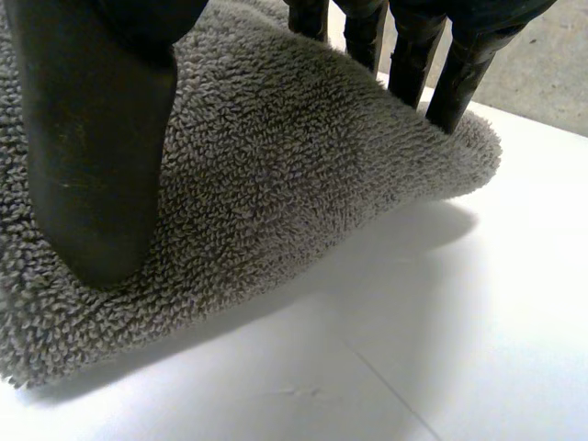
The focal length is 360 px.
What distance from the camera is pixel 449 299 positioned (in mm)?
230

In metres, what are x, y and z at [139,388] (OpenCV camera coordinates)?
(-0.075, 0.084, 0.177)

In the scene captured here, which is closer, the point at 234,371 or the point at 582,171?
the point at 234,371

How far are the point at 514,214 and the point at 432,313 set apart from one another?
0.143 meters

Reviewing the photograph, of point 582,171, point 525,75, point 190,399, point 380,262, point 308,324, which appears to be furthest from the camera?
point 525,75

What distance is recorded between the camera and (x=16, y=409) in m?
0.167

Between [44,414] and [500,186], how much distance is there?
14.73 inches

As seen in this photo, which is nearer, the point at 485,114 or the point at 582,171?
the point at 582,171

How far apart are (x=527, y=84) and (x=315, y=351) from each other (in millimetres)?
548

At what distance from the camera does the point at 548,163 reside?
0.384 meters

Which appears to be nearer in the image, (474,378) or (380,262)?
(474,378)

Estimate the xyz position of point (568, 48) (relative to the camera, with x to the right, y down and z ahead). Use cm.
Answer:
(37.6, -23.0, 48.7)

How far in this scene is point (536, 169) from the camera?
36.9 centimetres

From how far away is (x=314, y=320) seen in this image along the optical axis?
21.3 centimetres

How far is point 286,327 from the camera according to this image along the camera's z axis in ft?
0.683

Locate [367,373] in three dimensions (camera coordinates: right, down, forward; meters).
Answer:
(0.041, 0.082, 0.190)

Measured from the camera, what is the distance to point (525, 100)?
0.539 meters

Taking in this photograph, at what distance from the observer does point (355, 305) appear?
0.732 feet

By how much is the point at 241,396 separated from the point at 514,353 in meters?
0.153

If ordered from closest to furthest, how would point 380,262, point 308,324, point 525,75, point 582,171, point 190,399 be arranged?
point 190,399 → point 308,324 → point 380,262 → point 582,171 → point 525,75

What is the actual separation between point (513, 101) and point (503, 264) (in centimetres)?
41.0

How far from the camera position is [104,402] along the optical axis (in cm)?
17.1

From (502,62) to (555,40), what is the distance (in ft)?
0.229
